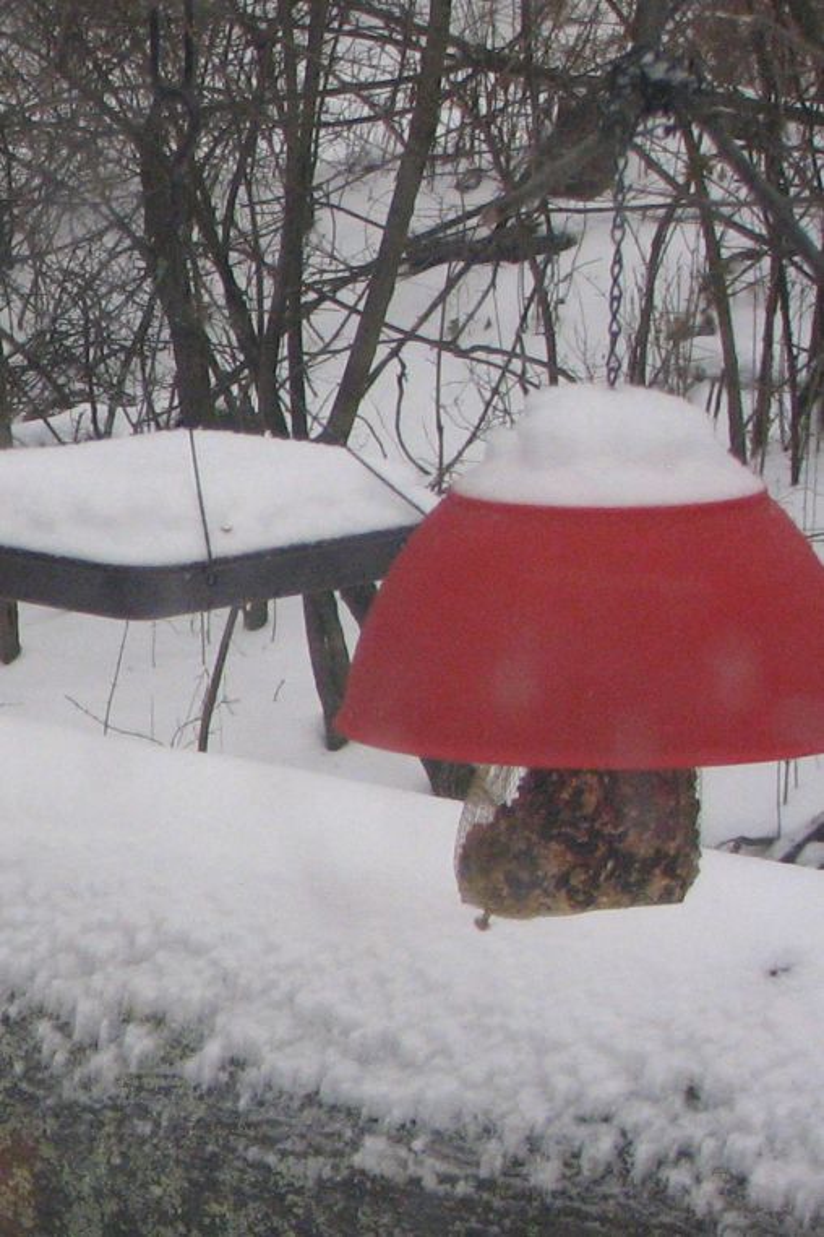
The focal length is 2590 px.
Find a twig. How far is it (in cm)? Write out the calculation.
Position in the image: (216, 679)
Edge pixels: (198, 750), (234, 606)
Apparent span = √((234 - 198)² + (750 - 606)²) = 148 px
Physical span ≈ 16.4 cm
Depth = focal length · physical span / apparent span = 2590 · 16.4 / 148 = 287.0 cm
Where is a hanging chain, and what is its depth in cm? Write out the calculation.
Position in the image: (617, 270)
Edge pixels: (612, 385), (622, 151)
Apparent span = √((622 - 612)² + (385 - 151)²) = 234 px
Physical span ≈ 10.7 cm
Depth = focal length · physical span / apparent span = 2590 · 10.7 / 234 = 118.4 cm
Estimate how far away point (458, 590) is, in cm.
111.8
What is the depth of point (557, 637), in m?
1.084
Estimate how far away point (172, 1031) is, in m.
1.313
